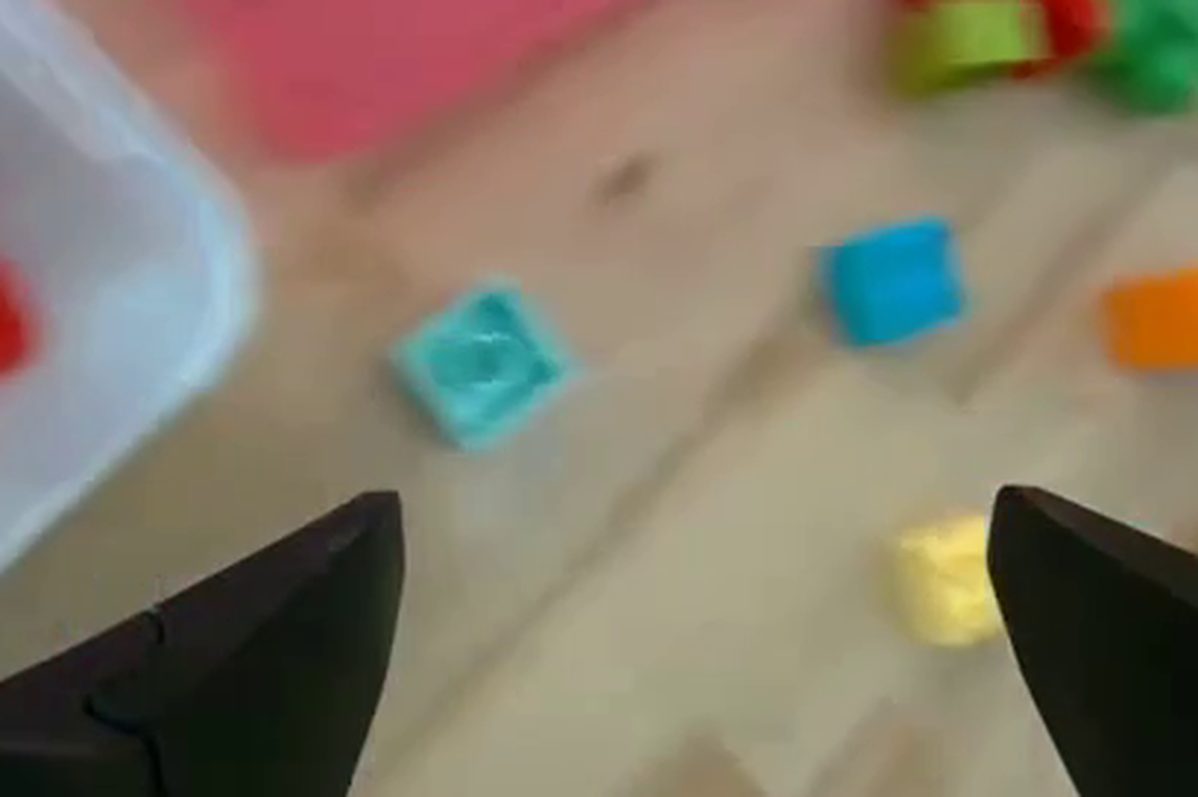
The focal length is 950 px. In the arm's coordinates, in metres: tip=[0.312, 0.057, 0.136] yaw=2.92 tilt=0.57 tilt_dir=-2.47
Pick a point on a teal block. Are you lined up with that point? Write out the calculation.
Teal block: at (478, 367)
Where the gripper would land: (442, 481)
Offset right in the image: about 0.005 m
Offset up in the image: about 0.029 m
Image right, in the arm's axes = (cos(yaw), sin(yaw)) = (cos(2.92), sin(2.92)) = (-0.976, 0.220)
Image up, in the arm's axes = (-sin(yaw), cos(yaw)) = (-0.220, -0.976)
Move = offset right * image right + offset up * image up = 0.005 * (-0.976, 0.220) + 0.029 * (-0.220, -0.976) = (-0.011, -0.027) m
Target = tip + move = (0.312, 0.057) + (-0.011, -0.027) = (0.301, 0.030) m
Distance to move = sqrt((-0.011)^2 + (-0.027)^2) = 0.029 m
Lined up (within 0.02 m)? 0.029 >= 0.02, so no
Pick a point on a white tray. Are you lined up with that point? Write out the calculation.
White tray: at (112, 265)
Where the gripper would land: (442, 481)
Offset right in the image: about -0.079 m
Offset up in the image: about 0.053 m
Image right, in the arm's axes = (cos(yaw), sin(yaw)) = (cos(2.92), sin(2.92)) = (-0.976, 0.220)
Image up, in the arm's axes = (-sin(yaw), cos(yaw)) = (-0.220, -0.976)
Move = offset right * image right + offset up * image up = -0.079 * (-0.976, 0.220) + 0.053 * (-0.220, -0.976) = (0.065, -0.069) m
Target = tip + move = (0.312, 0.057) + (0.065, -0.069) = (0.377, -0.012) m
Distance to move = sqrt(0.065^2 + (-0.069)^2) = 0.095 m
Lined up (within 0.02 m)? 0.095 >= 0.02, so no
